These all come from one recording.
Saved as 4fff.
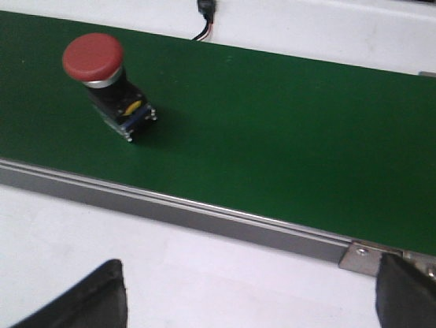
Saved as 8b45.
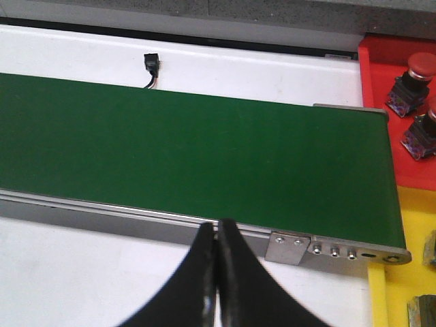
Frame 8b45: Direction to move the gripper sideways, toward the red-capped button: right.
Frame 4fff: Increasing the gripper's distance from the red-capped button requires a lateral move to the right.
